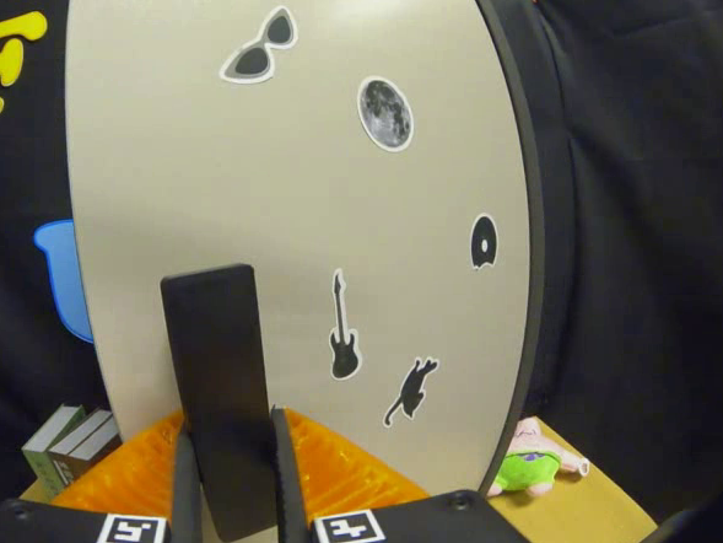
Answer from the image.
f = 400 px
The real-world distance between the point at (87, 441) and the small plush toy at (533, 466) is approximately 57.7cm.
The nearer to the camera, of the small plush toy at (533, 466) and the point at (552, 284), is the small plush toy at (533, 466).
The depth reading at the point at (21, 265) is 54.9cm.
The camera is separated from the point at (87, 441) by 37.9cm.
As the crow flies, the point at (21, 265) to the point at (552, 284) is 124.3cm.
